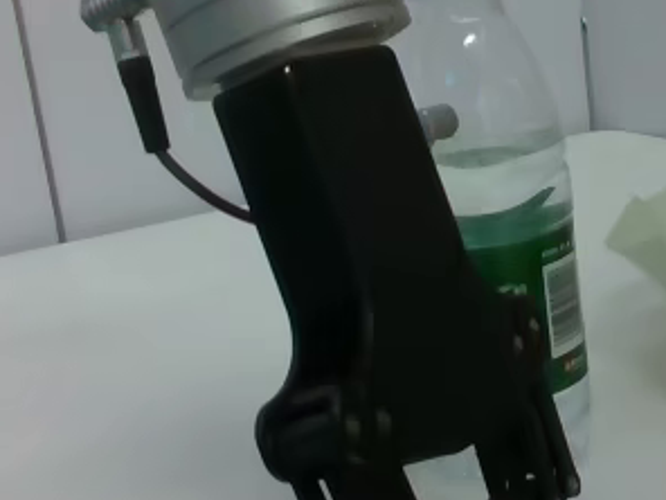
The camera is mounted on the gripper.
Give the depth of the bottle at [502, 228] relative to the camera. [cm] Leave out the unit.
41.9

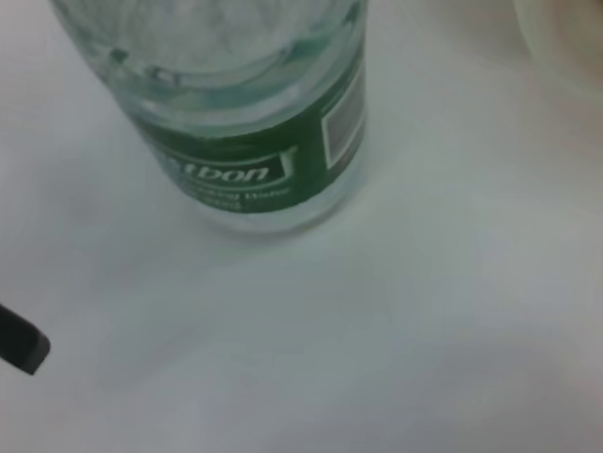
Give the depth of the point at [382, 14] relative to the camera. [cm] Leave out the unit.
25.7

